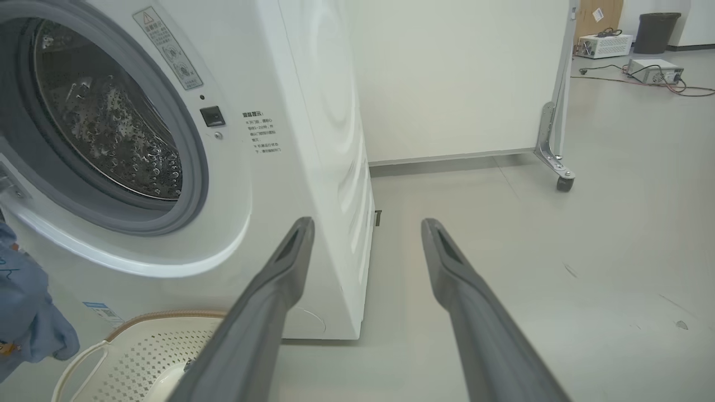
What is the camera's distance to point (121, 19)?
0.802ft

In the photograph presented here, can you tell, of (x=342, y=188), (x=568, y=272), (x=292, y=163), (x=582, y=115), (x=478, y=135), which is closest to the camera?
(x=292, y=163)

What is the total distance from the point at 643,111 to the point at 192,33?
1740mm

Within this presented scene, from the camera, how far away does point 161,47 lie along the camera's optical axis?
25.6 centimetres

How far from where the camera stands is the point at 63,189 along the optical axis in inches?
15.68

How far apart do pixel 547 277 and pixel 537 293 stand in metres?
0.053

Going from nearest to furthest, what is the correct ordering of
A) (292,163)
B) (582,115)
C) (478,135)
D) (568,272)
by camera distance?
(292,163), (568,272), (478,135), (582,115)

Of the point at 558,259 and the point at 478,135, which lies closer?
the point at 558,259

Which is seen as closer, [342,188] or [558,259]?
[342,188]

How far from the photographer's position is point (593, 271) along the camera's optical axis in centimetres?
57.1

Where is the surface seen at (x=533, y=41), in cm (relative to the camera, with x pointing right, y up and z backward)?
(49.5, 43.3, -74.1)

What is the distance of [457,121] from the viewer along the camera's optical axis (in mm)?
872

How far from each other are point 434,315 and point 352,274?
200 mm

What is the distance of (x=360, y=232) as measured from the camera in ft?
1.915

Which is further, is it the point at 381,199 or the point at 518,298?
the point at 381,199

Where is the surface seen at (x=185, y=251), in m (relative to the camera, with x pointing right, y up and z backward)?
(-0.263, -0.083, -0.425)

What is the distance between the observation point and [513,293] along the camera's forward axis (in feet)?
1.852

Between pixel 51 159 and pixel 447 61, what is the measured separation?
2.894 ft

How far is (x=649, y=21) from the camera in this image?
6.526ft

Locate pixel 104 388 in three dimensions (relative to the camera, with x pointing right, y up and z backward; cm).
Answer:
(-41.4, -31.6, -43.0)

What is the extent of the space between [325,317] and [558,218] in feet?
2.174

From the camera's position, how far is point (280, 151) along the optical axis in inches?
11.63

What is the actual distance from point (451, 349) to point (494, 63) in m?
0.751
